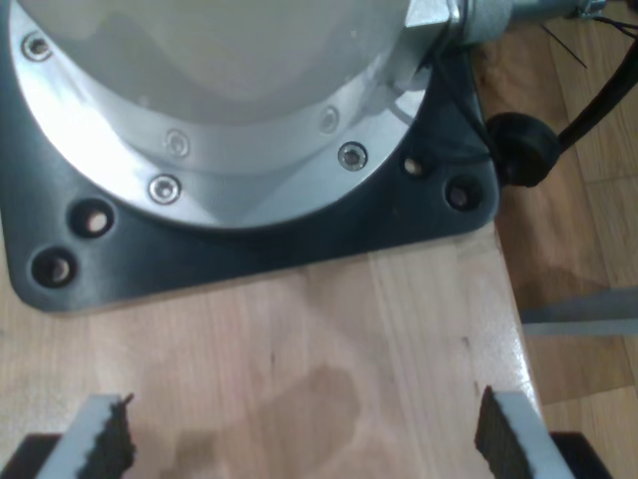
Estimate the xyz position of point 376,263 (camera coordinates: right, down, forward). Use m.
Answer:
(0.017, 0.006, 0.188)

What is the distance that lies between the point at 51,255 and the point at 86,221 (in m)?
0.014

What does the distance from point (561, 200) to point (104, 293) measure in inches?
39.14

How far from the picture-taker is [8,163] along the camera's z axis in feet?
0.569

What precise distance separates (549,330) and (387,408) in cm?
46.9

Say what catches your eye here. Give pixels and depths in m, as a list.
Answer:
- black base plate (248,249): 0.166 m

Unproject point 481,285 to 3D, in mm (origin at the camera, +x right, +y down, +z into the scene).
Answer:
(50, 13, 190)

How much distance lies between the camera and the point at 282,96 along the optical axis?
96mm

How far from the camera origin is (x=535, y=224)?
1037 millimetres

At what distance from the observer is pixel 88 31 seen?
79mm

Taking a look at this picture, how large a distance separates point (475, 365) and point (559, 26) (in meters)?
0.099

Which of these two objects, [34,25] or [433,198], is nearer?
[34,25]

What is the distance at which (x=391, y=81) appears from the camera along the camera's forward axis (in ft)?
0.392

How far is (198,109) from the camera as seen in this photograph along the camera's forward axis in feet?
0.323

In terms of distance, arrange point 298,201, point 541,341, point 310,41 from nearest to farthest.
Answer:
point 310,41
point 298,201
point 541,341

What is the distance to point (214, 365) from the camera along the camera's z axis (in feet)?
0.588

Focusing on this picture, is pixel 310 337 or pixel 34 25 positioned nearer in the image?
pixel 34 25

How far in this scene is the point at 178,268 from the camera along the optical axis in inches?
6.95
